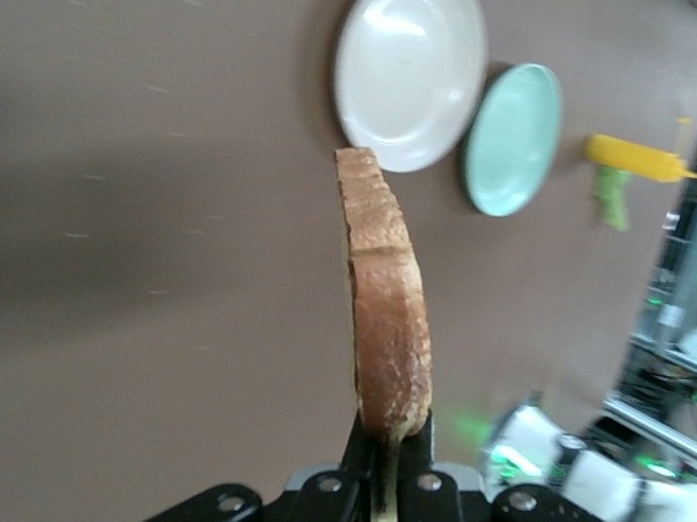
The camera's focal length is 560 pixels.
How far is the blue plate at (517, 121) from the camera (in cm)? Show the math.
True span ≈ 20.1 cm
Opposite edges: (492, 215), (535, 65)
Span in the image = √((535 − 492)² + (215 − 65)²) = 156 px
Distance from the camera = focal length × true span ÷ span in the image = 560 × 20.1 ÷ 156 = 72.2 cm
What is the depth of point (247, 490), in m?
0.114
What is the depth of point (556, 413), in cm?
136.5
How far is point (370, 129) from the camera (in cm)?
53.7
